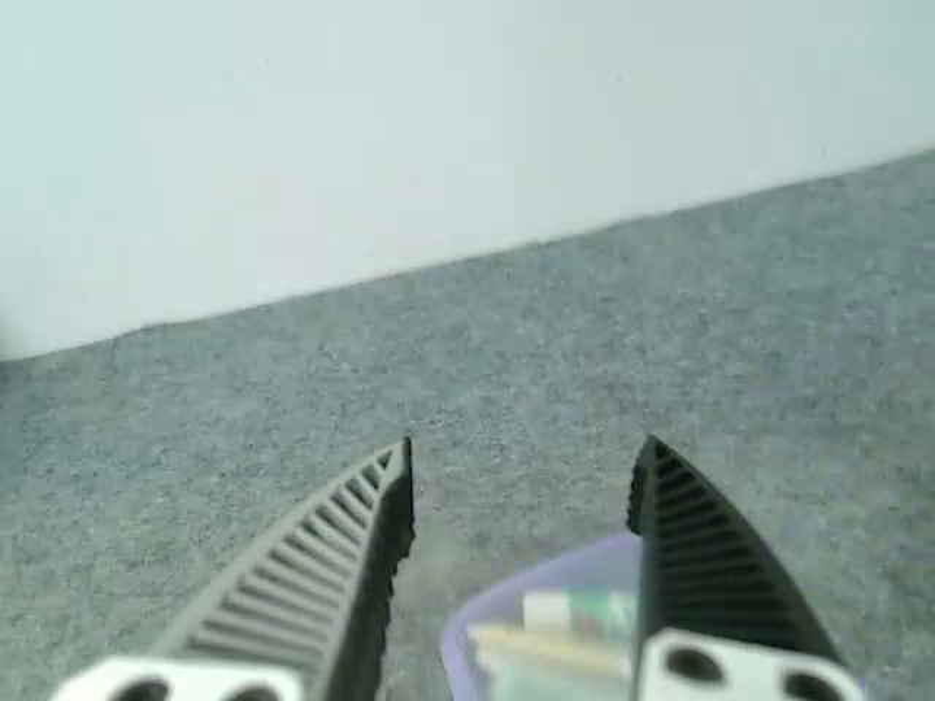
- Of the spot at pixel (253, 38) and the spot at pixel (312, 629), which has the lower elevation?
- the spot at pixel (253, 38)
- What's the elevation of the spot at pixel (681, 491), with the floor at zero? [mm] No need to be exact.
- 225 millimetres
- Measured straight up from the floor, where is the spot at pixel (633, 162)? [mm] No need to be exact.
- 50 millimetres
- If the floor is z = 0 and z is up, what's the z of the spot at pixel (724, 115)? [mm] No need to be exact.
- 75 millimetres
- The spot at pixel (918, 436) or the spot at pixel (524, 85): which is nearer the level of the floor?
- the spot at pixel (918, 436)
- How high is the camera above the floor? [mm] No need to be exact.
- 315 millimetres
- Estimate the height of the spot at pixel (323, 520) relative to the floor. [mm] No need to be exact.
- 227 millimetres
